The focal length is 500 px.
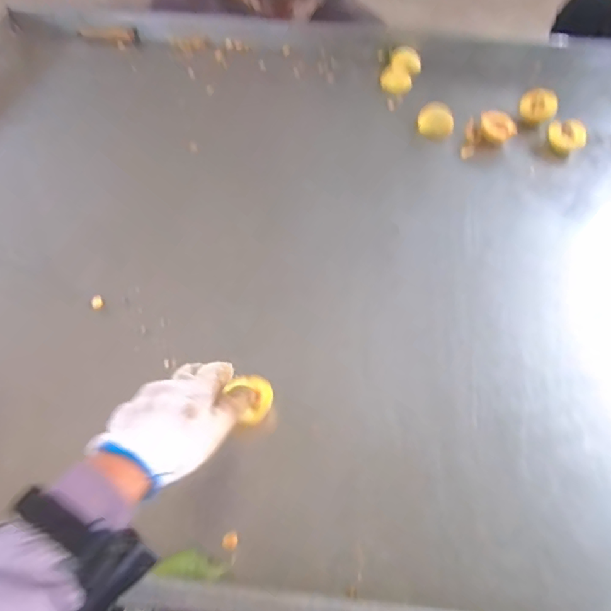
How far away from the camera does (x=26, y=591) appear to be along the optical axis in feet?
0.874

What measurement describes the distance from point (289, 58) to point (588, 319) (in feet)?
2.514

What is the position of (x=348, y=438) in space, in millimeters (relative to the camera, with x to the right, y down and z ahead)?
(45, 140, 529)

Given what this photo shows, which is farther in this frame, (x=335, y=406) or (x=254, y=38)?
(x=254, y=38)

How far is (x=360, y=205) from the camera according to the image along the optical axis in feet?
2.339

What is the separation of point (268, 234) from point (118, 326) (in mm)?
228

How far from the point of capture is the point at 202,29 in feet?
3.566

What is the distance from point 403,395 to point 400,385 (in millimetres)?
13

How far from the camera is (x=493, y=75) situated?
41.66 inches

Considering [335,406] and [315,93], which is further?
[315,93]

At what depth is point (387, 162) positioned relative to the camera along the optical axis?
2.504 feet

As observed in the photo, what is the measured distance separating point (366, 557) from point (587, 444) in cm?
25.1

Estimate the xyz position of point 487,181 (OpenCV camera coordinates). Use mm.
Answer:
(280, -190, 769)

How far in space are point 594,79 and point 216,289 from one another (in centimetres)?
85.7

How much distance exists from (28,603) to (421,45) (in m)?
1.160

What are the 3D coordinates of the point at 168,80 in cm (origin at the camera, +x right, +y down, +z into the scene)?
(-25.9, -42.5, 94.4)

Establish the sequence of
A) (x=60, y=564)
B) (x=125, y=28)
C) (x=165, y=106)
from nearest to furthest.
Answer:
(x=60, y=564)
(x=165, y=106)
(x=125, y=28)

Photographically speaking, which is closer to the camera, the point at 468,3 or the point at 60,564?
the point at 60,564

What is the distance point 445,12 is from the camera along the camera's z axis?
2172 mm

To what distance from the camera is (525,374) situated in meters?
0.561

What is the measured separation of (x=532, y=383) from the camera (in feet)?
1.813

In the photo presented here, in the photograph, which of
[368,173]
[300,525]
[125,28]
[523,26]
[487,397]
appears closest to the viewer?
[300,525]

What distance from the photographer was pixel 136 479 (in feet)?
1.073
